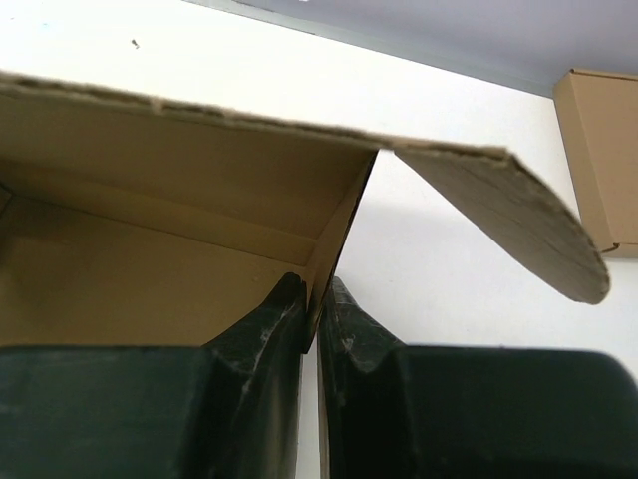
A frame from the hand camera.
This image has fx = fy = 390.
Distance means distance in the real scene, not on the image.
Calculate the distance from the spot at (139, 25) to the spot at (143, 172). 28.9cm
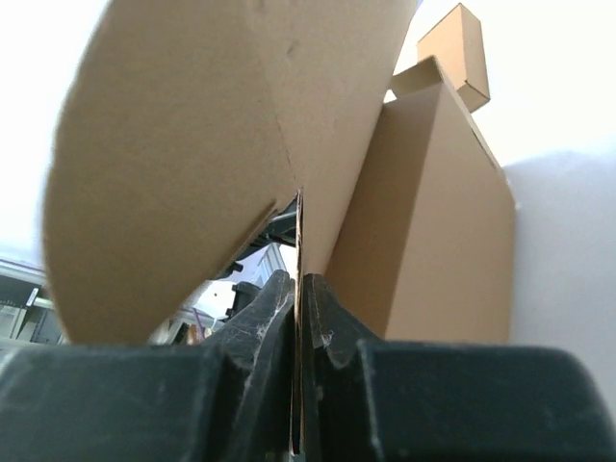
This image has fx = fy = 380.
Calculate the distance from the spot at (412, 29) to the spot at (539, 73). 40.0cm
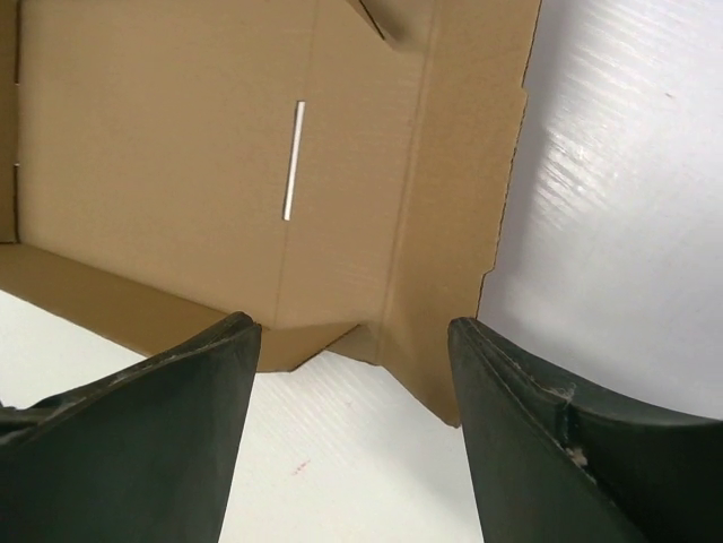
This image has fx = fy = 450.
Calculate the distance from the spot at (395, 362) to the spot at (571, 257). 8.6cm
